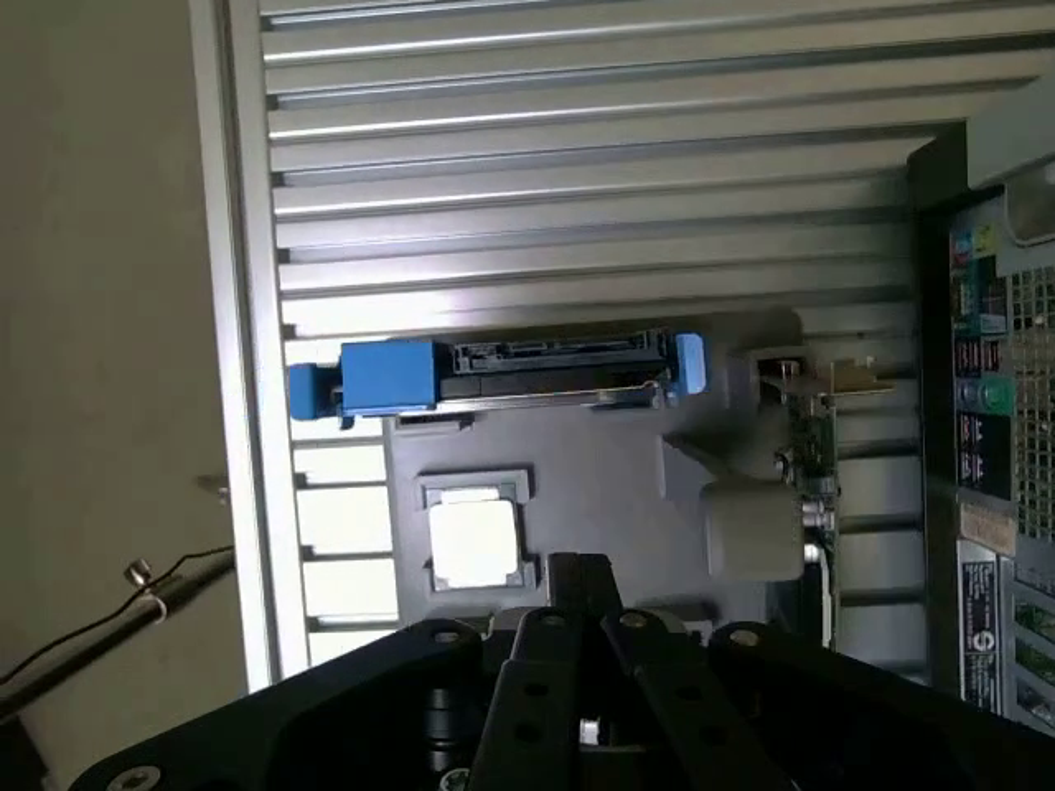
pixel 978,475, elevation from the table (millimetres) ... 30
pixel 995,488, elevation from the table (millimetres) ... 41
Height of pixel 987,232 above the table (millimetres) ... 42
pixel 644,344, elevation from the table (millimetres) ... 154
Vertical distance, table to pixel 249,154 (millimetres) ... 0
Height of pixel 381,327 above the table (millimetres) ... 0
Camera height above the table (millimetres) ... 335
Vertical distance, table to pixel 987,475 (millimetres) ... 35
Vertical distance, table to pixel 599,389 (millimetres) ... 154
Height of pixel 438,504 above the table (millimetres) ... 21
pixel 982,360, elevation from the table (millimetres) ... 35
